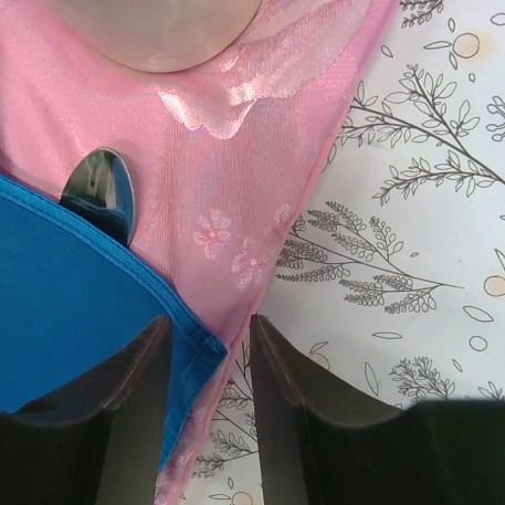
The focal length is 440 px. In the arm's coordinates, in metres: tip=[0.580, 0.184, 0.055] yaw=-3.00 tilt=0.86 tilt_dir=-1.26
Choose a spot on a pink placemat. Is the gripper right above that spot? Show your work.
Pink placemat: pixel (224, 143)
Where the gripper would land: (219, 318)
Error right in the image ≈ 0.002 m
Error up in the image ≈ 0.067 m
Image right, in the arm's axes = (cos(yaw), sin(yaw)) = (cos(-3.00), sin(-3.00)) = (-0.990, -0.141)
Image up, in the arm's axes = (-sin(yaw), cos(yaw)) = (0.141, -0.990)
Move = error right × image right + error up × image up = 0.002 × (-0.990, -0.141) + 0.067 × (0.141, -0.990) = (0.007, -0.067) m
Target = tip + move = (0.580, 0.184) + (0.007, -0.067) = (0.587, 0.117) m
Length of the move = √(0.007² + (-0.067)²) = 0.067 m
Lined up (within 0.02 m)? 0.067 ≥ 0.02, so no
